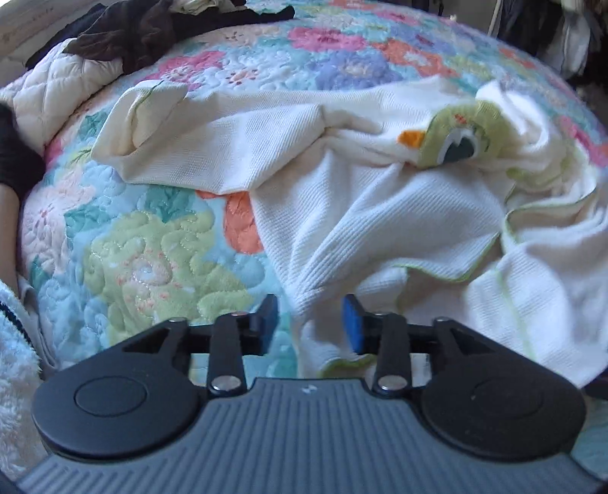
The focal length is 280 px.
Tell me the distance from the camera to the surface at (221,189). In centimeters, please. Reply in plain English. 24.1 centimetres or so.
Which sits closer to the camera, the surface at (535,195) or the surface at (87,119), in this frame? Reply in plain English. Pretty sure it's the surface at (535,195).
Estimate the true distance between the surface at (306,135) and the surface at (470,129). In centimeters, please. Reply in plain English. That's roughly 16.0 centimetres.
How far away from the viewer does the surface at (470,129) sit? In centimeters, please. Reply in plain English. Maybe 22.7 centimetres.
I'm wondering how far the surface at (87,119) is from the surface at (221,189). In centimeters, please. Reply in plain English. Around 31.6 centimetres, point to point.
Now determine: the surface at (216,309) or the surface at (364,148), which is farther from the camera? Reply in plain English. The surface at (364,148) is deeper.
